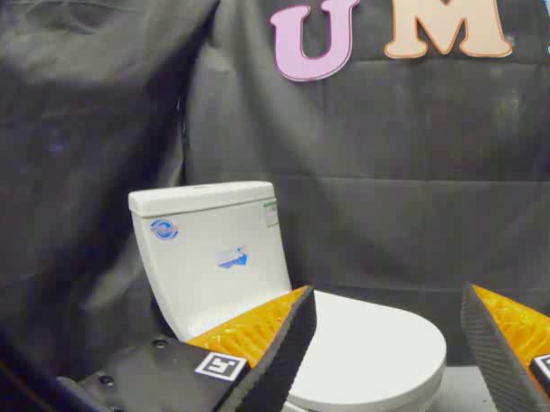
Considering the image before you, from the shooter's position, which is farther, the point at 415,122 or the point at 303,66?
the point at 303,66

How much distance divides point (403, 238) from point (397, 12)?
721mm

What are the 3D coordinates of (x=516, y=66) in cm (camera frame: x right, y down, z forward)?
(57.1, -41.1, 47.6)

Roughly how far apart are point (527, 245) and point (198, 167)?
1067mm

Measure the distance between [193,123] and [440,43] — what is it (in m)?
0.839

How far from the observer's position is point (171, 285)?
22.00 inches

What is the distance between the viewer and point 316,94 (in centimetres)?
79.8

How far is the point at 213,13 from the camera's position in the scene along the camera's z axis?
0.922m

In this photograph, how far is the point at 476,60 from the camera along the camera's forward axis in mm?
529

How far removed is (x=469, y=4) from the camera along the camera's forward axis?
0.468 meters

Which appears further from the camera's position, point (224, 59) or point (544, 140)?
point (224, 59)

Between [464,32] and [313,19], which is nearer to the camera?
[464,32]

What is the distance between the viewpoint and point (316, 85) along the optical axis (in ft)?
2.597

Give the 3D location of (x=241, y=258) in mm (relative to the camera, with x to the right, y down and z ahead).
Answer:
(-81, 134, 664)

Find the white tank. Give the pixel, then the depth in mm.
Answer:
(213, 251), 617 mm

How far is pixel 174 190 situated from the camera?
65.6 cm

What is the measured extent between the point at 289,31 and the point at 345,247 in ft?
2.583

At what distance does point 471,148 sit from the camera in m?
0.605
